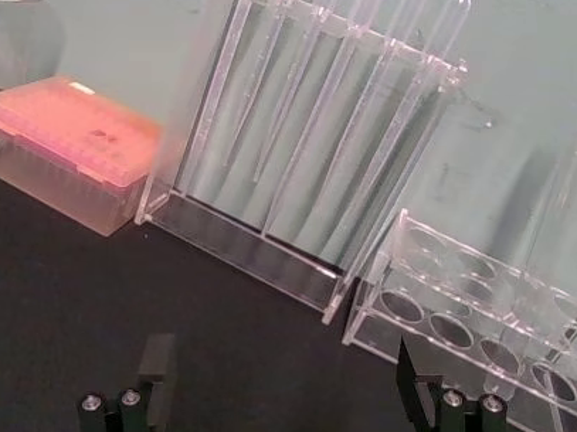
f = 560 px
Prompt: Estimate the distance between the camera and point (x=16, y=138).
Response: 353mm.

Prompt: Tell me how far into the scene point (x=406, y=231) sits, measured from the camera.
Response: 401mm.

Prompt: How far apart, point to point, are point (x=20, y=334) and point (x=44, y=166)?
Response: 124mm.

Prompt: Say how far point (x=406, y=231) is from point (x=16, y=138).
Response: 272mm.

Prompt: If you measured straight from point (x=183, y=242) to point (x=152, y=309) with a ruler, what would you get?
Response: 74mm.

Prompt: is the camera less than 600mm away from point (x=44, y=166)
Return a boolean.
Response: True

Prompt: Which of these two is further from the camera: point (x=20, y=334), point (x=564, y=91)?
Response: Point (x=564, y=91).

